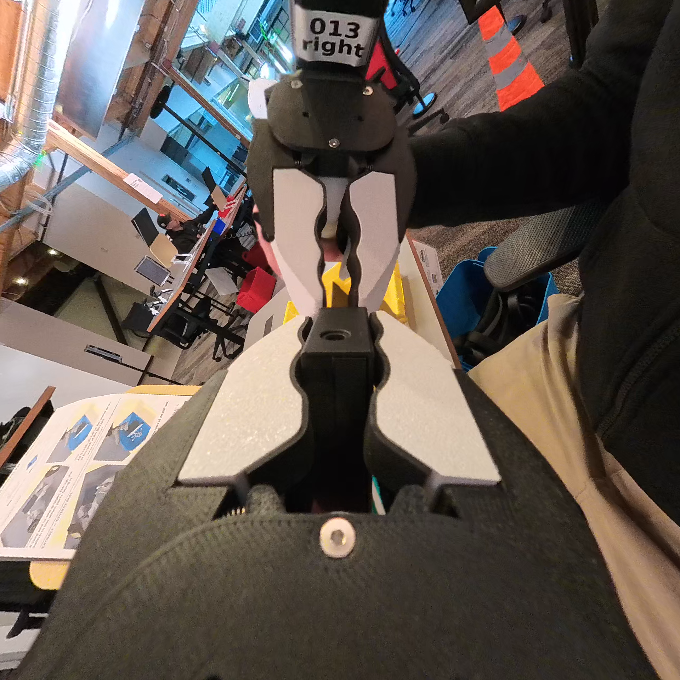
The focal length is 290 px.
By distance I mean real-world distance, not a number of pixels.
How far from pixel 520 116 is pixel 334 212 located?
0.720 feet

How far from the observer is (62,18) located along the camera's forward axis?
2.61 metres

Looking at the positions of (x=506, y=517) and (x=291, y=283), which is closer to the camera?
(x=506, y=517)

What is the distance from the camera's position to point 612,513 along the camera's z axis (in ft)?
0.82

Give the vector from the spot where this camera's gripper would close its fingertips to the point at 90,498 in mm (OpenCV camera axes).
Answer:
(-432, 285, 351)

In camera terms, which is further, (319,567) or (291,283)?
(291,283)

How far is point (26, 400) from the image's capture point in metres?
3.58

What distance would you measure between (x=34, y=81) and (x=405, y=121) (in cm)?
373.0

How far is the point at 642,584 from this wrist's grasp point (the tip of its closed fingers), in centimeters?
32.4

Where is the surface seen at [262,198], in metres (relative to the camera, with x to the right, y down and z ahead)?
(-0.040, -0.073, 0.147)

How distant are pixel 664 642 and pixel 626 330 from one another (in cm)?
23.1

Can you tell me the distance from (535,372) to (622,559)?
18.7cm

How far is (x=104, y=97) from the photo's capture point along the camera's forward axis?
11.471ft

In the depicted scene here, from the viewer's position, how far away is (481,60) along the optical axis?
2289mm

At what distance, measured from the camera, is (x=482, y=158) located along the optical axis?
10.06 inches

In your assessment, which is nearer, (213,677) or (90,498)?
(213,677)

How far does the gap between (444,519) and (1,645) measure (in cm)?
446.2

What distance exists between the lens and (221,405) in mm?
79

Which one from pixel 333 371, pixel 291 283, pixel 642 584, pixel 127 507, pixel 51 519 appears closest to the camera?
pixel 127 507

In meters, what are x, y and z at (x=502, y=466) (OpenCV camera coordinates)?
(0.036, 0.028, 0.064)

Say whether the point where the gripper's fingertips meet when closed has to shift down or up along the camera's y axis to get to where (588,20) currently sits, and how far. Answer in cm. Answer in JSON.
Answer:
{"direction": "up", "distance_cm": 45.2}

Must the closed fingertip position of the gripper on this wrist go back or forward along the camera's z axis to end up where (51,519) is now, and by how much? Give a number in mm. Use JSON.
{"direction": "forward", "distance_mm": 335}

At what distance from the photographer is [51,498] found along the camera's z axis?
50.0 cm

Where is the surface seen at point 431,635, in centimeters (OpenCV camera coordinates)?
(1.3, 4.1, 3.9)

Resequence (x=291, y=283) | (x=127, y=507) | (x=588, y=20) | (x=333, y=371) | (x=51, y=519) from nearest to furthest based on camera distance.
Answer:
(x=127, y=507) → (x=333, y=371) → (x=291, y=283) → (x=588, y=20) → (x=51, y=519)

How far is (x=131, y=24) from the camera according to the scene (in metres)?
3.01

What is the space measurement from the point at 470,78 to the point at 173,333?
3.50m
